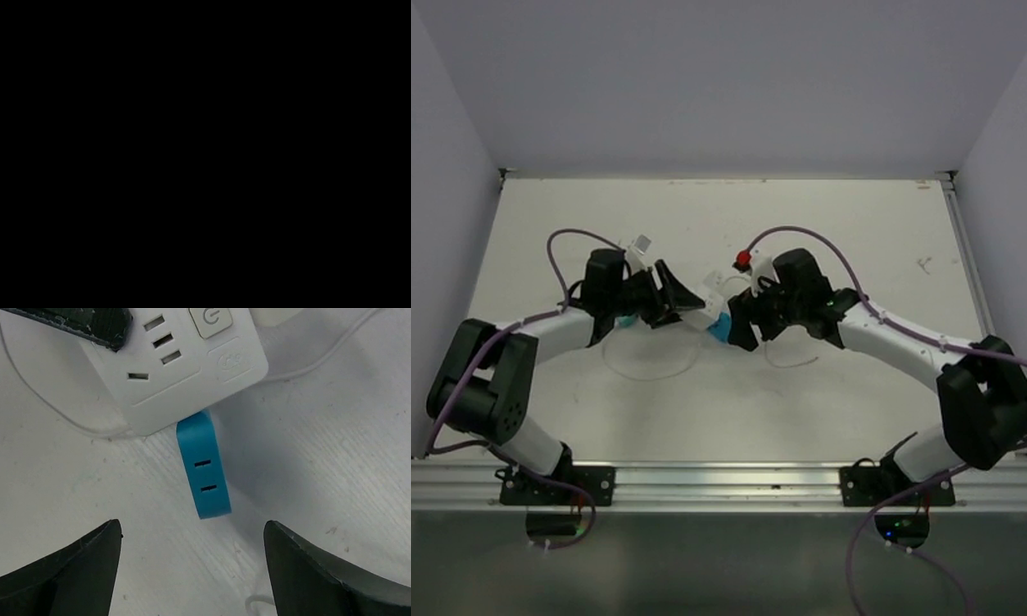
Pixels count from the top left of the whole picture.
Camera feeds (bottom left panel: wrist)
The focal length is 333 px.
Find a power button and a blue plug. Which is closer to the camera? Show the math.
Power button: pixel (209, 316), depth ~ 10.9 cm
Blue plug: pixel (204, 471), depth ~ 13.6 cm
Comparison: 10.9 < 13.6
Closer: power button
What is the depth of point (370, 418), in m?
0.201
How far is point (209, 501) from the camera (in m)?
0.143
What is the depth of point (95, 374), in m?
0.251
